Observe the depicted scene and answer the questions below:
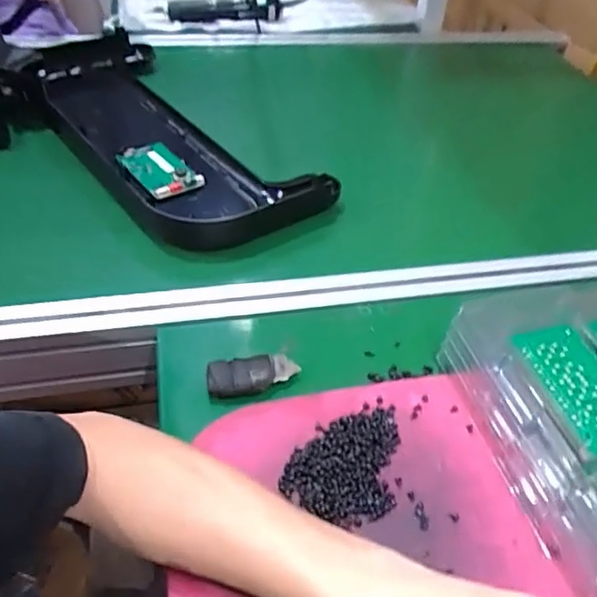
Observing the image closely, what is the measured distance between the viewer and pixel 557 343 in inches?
17.74

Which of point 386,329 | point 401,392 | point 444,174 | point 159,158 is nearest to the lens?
point 401,392

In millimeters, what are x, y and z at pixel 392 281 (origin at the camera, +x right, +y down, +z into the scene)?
(93, -17, 590)

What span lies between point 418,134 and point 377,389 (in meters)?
0.893

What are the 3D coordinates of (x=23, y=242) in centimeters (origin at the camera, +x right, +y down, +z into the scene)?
(-30.7, -6.2, 66.3)

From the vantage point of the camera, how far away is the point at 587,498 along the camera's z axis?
0.370 meters

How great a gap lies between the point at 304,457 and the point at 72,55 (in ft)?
2.526

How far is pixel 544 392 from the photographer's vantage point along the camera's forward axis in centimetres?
42.0

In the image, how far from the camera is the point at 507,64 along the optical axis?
3.672 feet

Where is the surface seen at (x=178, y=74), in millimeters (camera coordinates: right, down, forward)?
(-211, -395, 1046)

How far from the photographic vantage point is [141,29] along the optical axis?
106.8cm

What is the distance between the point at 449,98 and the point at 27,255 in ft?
2.858

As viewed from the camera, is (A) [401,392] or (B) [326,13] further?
(B) [326,13]

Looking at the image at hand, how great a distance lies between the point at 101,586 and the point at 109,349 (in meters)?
0.629

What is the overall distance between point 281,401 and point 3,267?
1.249 feet

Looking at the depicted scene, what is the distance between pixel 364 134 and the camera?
121.7cm

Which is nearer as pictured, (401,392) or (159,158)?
(401,392)

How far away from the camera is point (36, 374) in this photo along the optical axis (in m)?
0.537

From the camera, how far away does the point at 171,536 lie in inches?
13.12

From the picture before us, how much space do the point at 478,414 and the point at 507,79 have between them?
88.8 centimetres

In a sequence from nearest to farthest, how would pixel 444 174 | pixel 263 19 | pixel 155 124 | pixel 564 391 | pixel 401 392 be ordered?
1. pixel 564 391
2. pixel 401 392
3. pixel 155 124
4. pixel 263 19
5. pixel 444 174

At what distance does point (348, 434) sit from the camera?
43.3cm

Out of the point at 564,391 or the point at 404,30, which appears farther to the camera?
the point at 404,30
